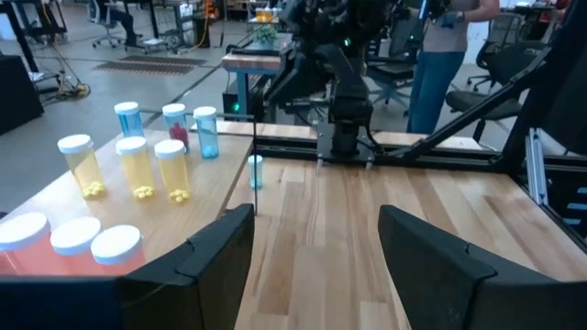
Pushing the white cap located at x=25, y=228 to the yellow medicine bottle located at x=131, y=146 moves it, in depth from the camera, farther
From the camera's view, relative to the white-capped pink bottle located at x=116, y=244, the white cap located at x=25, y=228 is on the left.
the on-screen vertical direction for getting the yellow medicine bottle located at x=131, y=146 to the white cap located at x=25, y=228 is down
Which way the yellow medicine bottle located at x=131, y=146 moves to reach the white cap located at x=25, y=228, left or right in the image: left.
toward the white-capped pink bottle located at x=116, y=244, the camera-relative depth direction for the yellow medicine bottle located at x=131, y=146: closer
